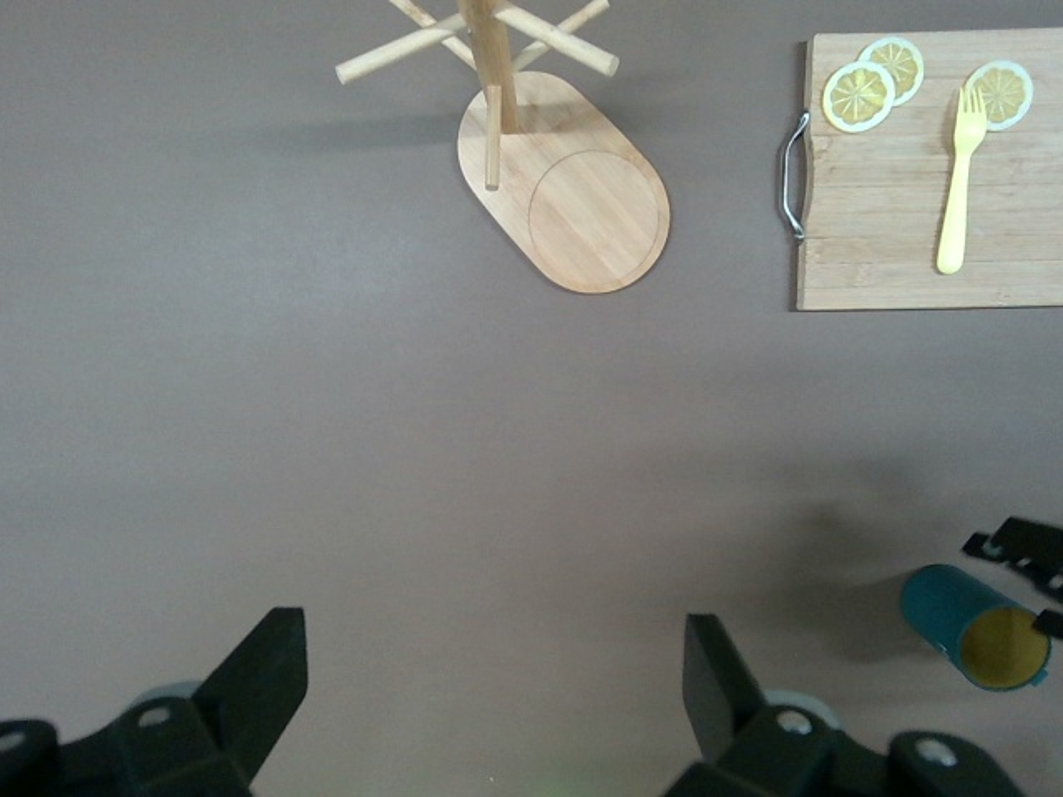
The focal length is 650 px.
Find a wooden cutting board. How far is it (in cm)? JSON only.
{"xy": [879, 233], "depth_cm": 58.1}
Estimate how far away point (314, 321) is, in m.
0.61
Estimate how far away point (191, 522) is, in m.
0.65
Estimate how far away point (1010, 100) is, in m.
0.56
